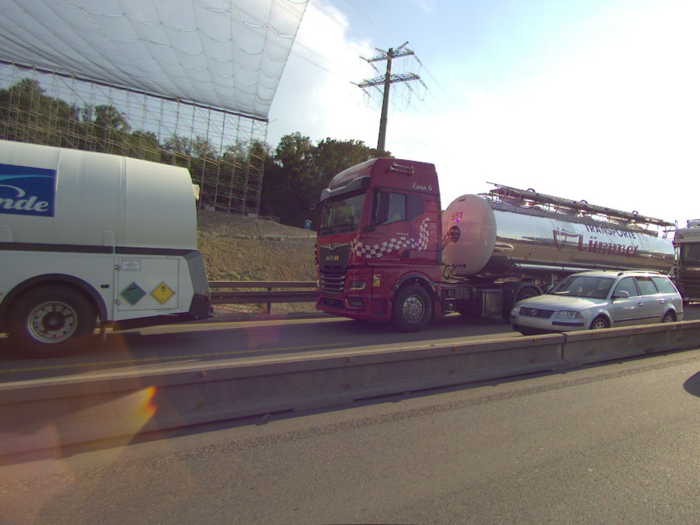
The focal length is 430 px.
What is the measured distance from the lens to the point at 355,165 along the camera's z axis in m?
9.70

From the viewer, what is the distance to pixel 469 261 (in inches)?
452

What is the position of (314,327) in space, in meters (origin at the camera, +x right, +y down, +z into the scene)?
(-0.78, 1.38, 9.52)

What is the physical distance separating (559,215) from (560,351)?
811cm

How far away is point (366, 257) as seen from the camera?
910cm

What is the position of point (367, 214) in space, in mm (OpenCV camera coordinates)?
(377, -991, 9172)

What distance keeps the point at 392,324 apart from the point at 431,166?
3.70 m

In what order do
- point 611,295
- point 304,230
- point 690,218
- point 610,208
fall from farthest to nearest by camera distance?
point 304,230 > point 690,218 > point 610,208 > point 611,295

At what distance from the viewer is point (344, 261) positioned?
9269 mm

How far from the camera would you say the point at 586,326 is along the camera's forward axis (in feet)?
22.2

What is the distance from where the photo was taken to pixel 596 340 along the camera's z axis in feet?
22.6

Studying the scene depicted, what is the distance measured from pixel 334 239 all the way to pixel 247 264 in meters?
56.6

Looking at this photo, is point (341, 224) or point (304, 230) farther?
point (304, 230)

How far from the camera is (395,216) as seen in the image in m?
9.54

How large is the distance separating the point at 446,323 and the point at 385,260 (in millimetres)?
2486

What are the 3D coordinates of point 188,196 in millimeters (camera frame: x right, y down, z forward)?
(-2825, -1121, 7733)

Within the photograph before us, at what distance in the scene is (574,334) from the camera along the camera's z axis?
6.55 metres

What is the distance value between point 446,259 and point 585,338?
566cm

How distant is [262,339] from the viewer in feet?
26.4

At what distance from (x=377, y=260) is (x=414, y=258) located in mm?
999

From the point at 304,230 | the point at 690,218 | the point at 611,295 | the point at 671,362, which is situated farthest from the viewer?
the point at 304,230

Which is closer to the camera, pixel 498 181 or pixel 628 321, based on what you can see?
pixel 628 321

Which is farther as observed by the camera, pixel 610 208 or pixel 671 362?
pixel 610 208
